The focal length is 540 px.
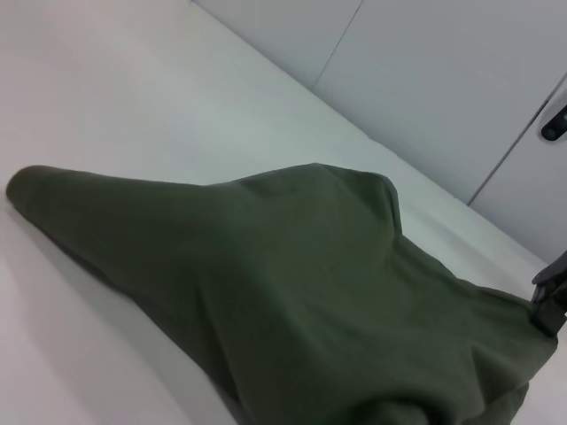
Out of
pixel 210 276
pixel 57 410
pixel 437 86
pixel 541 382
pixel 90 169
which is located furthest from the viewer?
pixel 437 86

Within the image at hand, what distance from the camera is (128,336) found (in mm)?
235

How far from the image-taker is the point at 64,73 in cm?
46.2

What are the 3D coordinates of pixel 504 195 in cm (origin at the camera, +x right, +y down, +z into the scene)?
(36.9, -3.4, 88.4)

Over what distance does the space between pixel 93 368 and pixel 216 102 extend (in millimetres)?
469

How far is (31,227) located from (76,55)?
0.309 m

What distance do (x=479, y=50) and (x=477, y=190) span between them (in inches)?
9.16

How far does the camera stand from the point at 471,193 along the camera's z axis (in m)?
0.914

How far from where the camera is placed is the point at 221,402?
23.3 cm

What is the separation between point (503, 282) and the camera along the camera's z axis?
60.8 centimetres

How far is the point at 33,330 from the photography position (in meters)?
0.212

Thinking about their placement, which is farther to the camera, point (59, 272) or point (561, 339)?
point (561, 339)

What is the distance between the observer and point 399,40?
981 mm

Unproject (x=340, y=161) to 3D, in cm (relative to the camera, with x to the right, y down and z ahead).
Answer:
(8.2, -7.1, 70.2)

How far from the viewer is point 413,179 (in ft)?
2.802

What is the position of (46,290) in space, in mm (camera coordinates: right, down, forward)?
(-99, 32, 234)

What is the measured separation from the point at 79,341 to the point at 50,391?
2.9 cm

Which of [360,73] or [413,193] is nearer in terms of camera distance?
[413,193]

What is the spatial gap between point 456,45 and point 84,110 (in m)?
0.708

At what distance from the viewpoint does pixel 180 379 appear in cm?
23.1

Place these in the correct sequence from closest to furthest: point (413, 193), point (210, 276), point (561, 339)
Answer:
point (210, 276) < point (561, 339) < point (413, 193)

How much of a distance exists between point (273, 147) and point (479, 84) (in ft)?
1.566

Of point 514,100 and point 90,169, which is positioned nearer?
point 90,169
